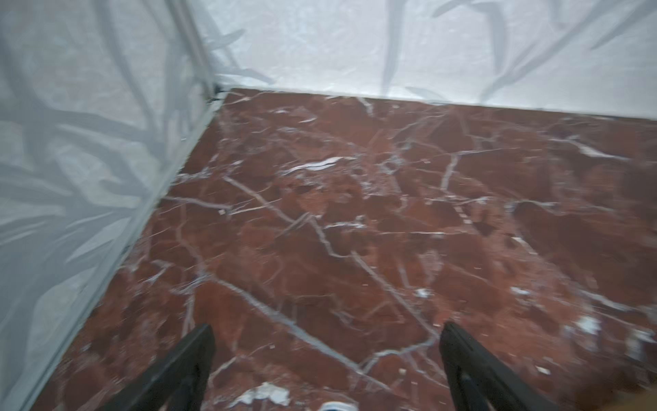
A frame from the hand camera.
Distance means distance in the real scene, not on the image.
direct distance the spot at pixel [198, 74]–the spot at pixel [400, 132] ... 44.1 centimeters
dist the spot at pixel [180, 362] to the spot at pixel [432, 241] ... 29.3 centimeters
the spot at pixel [198, 74] camera depth ... 49.7 centimeters
the spot at pixel [432, 241] camera distance ... 30.2 centimeters
depth of the spot at pixel [400, 132] ... 41.7 centimeters
